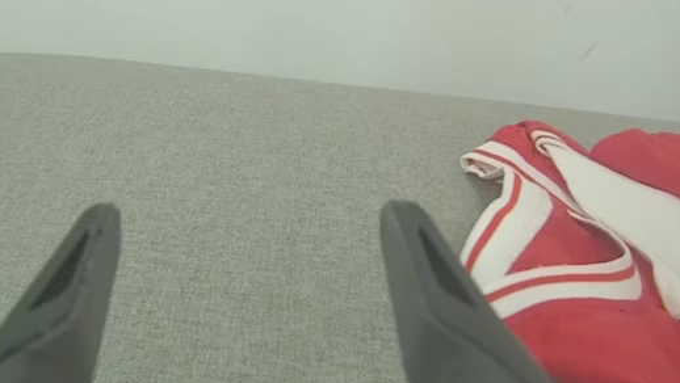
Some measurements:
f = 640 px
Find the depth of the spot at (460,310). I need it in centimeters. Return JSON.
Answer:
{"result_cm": 8.9}
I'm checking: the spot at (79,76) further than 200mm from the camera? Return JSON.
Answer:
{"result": true}
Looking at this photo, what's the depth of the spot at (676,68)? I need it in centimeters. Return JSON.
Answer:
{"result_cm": 65.8}
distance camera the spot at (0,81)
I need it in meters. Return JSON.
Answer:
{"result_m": 0.411}
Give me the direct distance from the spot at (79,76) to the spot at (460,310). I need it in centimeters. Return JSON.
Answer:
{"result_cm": 40.6}
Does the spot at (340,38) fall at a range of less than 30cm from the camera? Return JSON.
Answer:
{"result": false}
